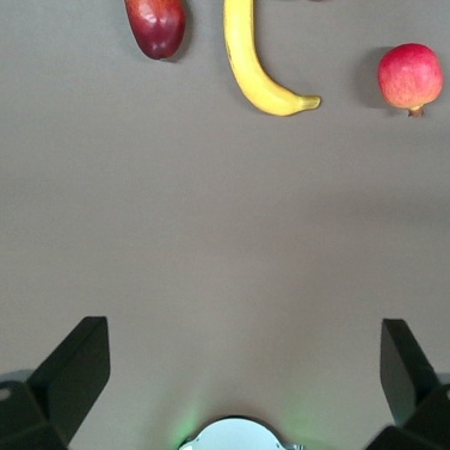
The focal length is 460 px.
I need the offset from my fingertips to the banana along my own left/right, up/down and forward/back axes.
Answer:
0.2 centimeters to the right; 11.4 centimeters up; 42.6 centimeters forward
